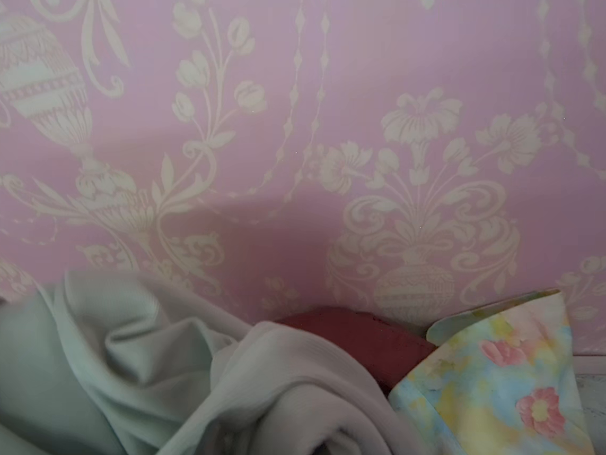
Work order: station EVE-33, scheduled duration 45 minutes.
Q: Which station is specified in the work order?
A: The work order specifies station EVE-33.
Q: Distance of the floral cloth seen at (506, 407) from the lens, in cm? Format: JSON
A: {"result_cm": 33.3}
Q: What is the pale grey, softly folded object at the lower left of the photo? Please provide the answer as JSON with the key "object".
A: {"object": "cloth"}
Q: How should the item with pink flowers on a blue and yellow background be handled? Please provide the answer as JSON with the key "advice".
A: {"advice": "Grasp it gently by an exposed edge and lift it slowly, to avoid creasing it or dragging the neighbouring items."}
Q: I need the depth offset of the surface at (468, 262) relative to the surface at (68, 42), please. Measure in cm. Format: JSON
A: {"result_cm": 12.5}
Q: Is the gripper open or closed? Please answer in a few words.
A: Cannot be determined; gripper not visible.
